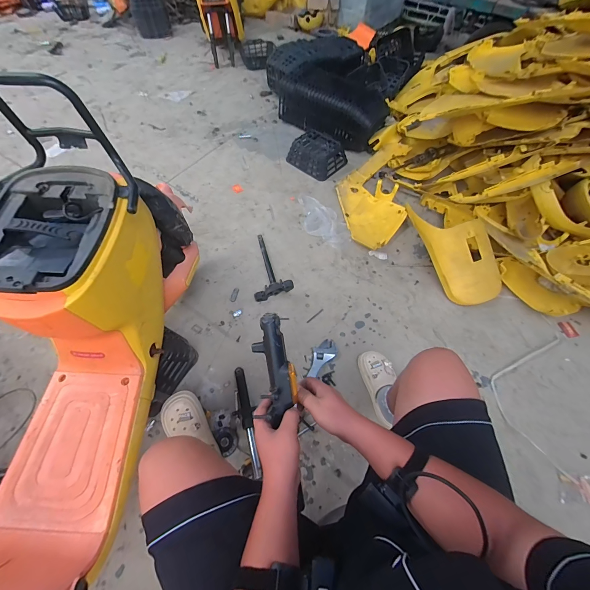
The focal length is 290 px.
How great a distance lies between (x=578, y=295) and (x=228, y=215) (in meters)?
1.610

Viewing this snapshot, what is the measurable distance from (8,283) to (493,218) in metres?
1.872

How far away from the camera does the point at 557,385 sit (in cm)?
106.6

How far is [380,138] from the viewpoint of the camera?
1773 mm

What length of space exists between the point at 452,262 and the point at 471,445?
2.956 feet

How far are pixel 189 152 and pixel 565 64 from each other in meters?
1.898

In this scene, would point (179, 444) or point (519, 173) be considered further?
point (519, 173)

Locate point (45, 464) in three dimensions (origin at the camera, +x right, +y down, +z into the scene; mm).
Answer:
(-576, 391, 667)

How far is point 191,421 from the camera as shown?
33.41 inches

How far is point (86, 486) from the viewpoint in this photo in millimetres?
648

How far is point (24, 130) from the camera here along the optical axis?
628 mm

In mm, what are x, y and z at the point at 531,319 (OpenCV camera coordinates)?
(1005, 106, 1229)

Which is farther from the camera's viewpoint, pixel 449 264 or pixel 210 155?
pixel 210 155

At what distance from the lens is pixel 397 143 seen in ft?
5.808

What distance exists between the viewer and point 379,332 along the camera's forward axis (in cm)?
118.5

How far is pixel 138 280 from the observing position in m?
0.697

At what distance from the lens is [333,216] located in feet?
4.929

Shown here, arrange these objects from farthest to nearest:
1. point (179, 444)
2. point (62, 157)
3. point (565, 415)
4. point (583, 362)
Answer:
point (62, 157) → point (583, 362) → point (565, 415) → point (179, 444)

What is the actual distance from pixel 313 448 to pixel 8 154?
7.934ft

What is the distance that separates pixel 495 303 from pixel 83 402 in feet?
4.952

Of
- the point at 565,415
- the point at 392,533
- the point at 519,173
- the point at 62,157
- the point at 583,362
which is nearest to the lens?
the point at 392,533

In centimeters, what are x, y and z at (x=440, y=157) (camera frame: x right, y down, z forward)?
(83.4, -78.4, 165.1)

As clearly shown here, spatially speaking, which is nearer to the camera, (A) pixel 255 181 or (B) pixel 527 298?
(B) pixel 527 298
